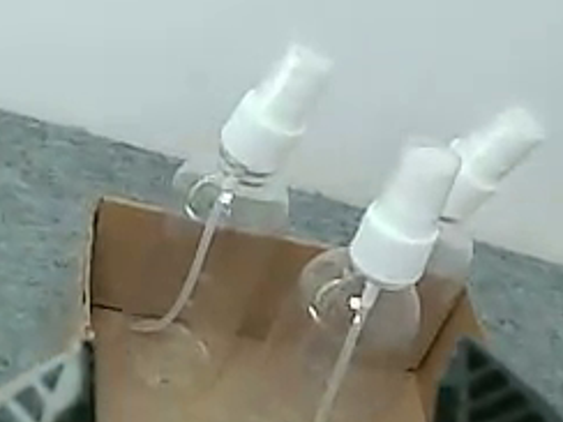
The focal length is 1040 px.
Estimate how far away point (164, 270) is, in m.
0.375
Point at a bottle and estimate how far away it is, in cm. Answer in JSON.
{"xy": [231, 192], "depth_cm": 35.7}
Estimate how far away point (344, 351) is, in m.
0.344
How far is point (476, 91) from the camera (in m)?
0.515
